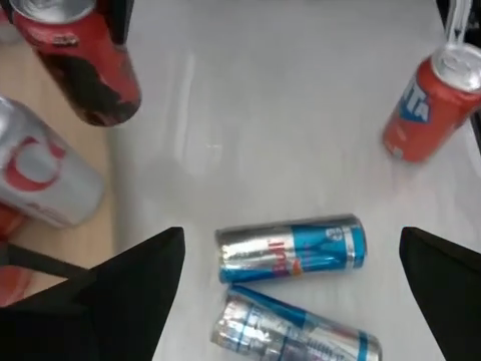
Operator: Does the silver Diet Coke can @ 1,150 lie on the left-hand or right-hand side of the gripper? Reply in plain English.
Robot: Looks like left.
Operator: In the picture from the camera on the wrist, what's the up/down difference between the red can @ 447,91 and the gripper's direction line, in cm? Reply in plain English.
Robot: Go 3.5 cm up.
Operator: Please tell me if, in the camera image, the end effector must shift up or down to be aimed at the blue can @ 295,247. Reply in plain English.
Robot: Looks like down.
Operator: How far is the red can @ 447,91 displaced sideways from the gripper fingers, in cm? Reply in plain English.
Robot: That's 15.1 cm to the right.
Operator: Determine if the end effector, advanced 8 cm along its pointing direction, would still be short of the silver Diet Coke can @ 1,150. (yes/no)
Robot: yes
Operator: am i left of the blue can @ 295,247
(yes/no)
Robot: yes
Operator: What's the gripper-frame vertical offset between the gripper's line and the silver Diet Coke can @ 1,150, in cm? Reply in plain English.
Robot: It's 0.6 cm up.
